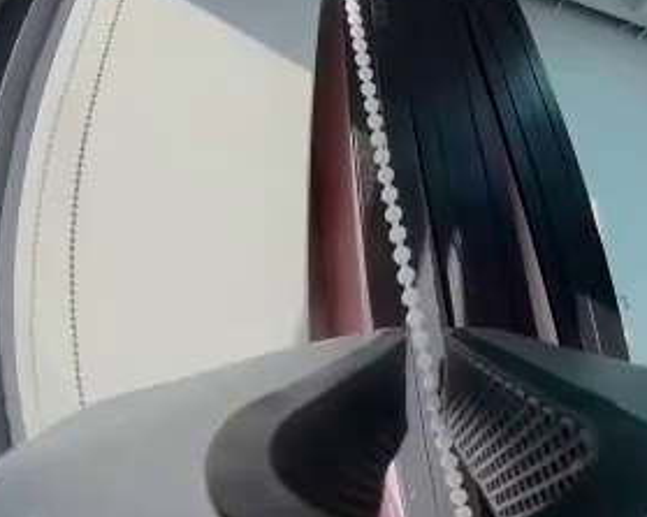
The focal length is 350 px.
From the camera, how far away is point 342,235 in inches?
13.17

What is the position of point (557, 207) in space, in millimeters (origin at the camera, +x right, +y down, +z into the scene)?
(342, -61, 439)

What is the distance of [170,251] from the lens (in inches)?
10.14

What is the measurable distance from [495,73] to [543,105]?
99 millimetres

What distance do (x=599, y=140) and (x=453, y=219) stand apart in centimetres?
165.7

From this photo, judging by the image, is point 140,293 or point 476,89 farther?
point 476,89

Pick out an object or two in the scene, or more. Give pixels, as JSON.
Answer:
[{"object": "bead chain", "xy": [379, 154]}]

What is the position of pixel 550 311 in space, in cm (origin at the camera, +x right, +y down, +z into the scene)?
(31.4, 9.2, 44.0)

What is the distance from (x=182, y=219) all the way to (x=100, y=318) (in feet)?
0.31

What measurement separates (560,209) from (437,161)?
20.9 centimetres

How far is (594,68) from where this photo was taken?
139.0 centimetres

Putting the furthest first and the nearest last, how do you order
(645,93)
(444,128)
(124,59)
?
(645,93)
(444,128)
(124,59)

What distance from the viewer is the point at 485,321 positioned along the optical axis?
0.43 meters

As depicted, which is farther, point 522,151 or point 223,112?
point 522,151

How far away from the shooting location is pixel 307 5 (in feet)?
0.84

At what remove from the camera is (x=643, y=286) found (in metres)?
1.34

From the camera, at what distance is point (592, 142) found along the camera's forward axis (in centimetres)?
138.1

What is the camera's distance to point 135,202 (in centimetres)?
25.6
